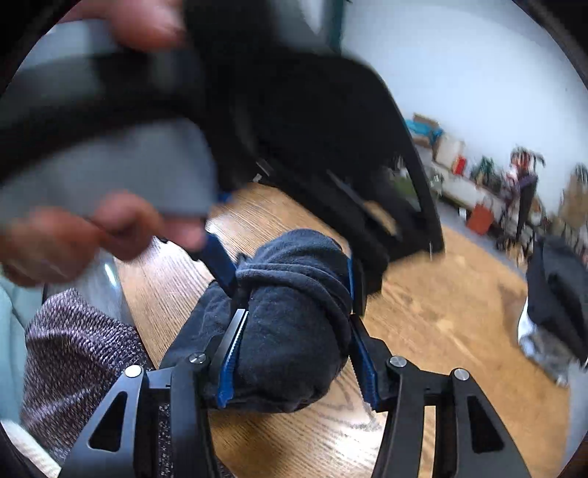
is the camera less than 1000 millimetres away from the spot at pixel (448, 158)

Nope.

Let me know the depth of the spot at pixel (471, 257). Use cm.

The camera is 41.4 centimetres from the spot at pixel (471, 257).

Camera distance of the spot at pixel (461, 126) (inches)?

Somewhere near 65.2 inches.

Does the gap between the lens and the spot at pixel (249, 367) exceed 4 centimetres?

Yep.

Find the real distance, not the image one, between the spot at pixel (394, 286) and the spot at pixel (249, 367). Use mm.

That's roughly 286 millimetres.

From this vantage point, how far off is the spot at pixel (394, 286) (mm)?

Looks like 313 millimetres.

